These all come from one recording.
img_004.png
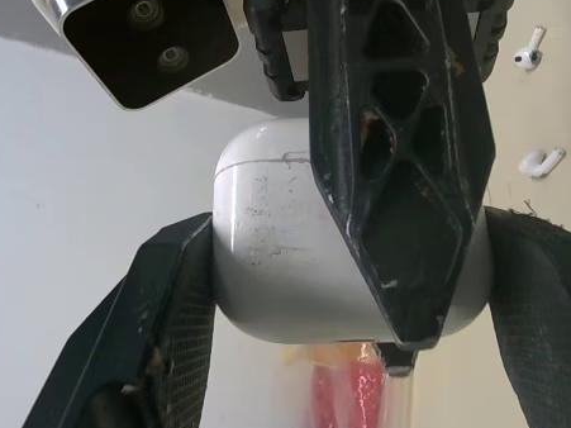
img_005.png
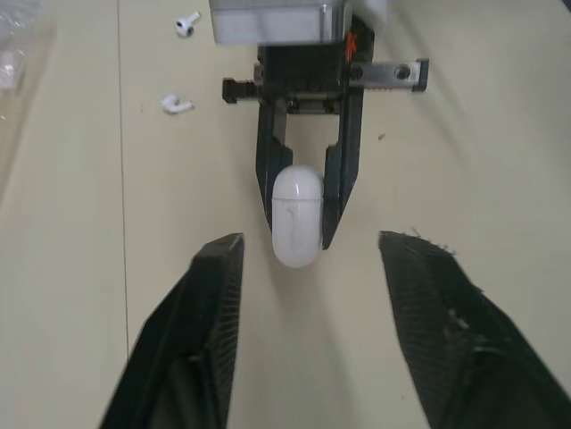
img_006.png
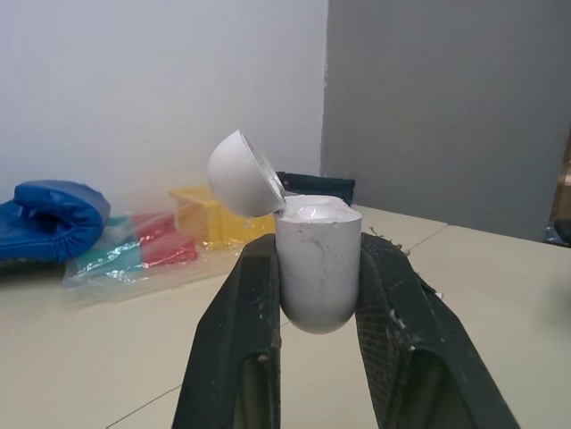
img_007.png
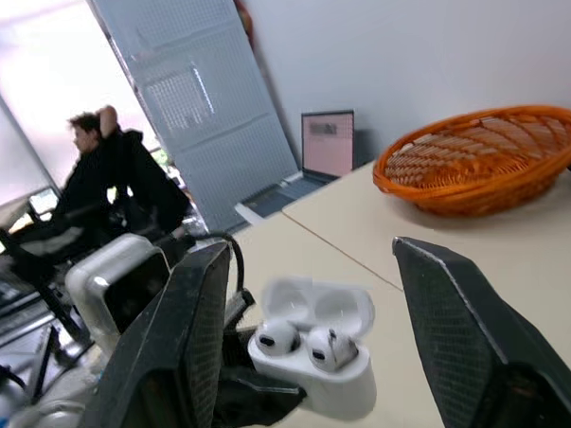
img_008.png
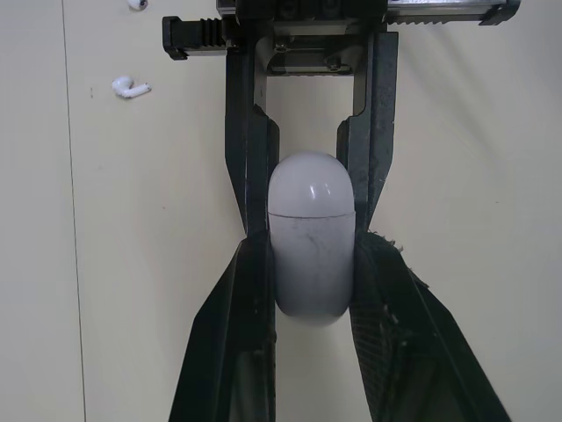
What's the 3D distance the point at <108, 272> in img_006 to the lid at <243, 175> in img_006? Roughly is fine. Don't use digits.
forty centimetres

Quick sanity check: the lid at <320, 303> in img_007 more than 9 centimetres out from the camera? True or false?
true

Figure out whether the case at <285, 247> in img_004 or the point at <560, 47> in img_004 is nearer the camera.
the case at <285, 247> in img_004

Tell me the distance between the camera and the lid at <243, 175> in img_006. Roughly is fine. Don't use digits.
eight centimetres

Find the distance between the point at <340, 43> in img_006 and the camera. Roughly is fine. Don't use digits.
eighty-eight centimetres

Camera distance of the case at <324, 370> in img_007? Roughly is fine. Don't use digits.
fifteen centimetres

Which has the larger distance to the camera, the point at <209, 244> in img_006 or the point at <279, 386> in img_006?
the point at <209, 244> in img_006

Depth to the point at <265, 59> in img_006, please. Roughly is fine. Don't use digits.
seventy-eight centimetres

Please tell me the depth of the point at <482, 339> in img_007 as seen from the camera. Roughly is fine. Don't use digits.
six centimetres

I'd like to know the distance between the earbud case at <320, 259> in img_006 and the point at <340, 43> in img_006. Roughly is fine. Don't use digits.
ninety-three centimetres

